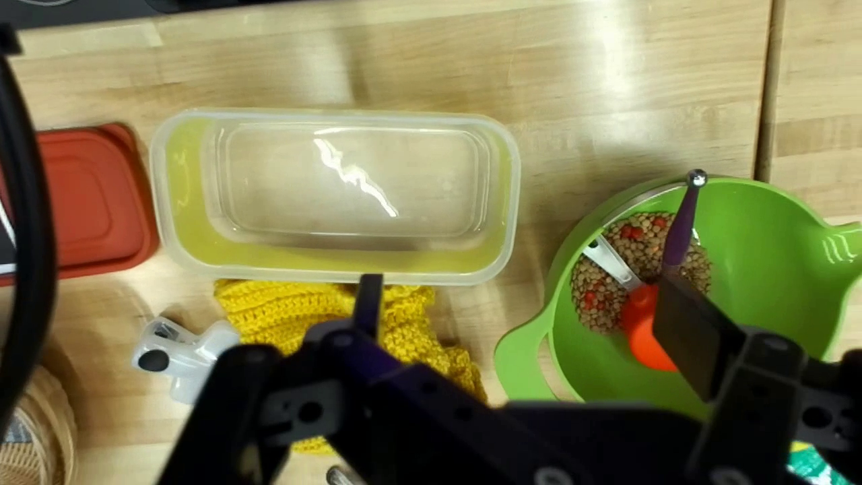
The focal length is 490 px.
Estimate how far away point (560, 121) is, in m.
0.372
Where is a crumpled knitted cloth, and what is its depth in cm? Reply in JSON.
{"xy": [269, 310], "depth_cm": 39.7}
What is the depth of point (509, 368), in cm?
34.5
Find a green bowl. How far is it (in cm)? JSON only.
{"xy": [761, 269], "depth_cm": 37.0}
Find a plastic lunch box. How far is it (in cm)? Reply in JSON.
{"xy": [330, 259], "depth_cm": 38.1}
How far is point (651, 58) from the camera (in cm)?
35.9
